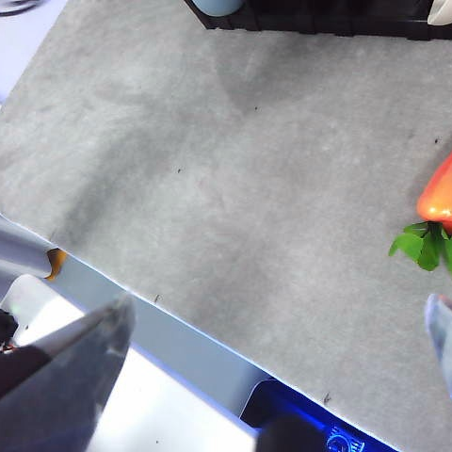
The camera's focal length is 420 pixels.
Is the carrot near (449, 197) left or right of the robot hand? Format: JSON Answer: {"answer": "right"}
Suppose you drive the end effector forward by 3 inches. Would you still come up short of the carrot near (449, 197)? Format: JSON Answer: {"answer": true}
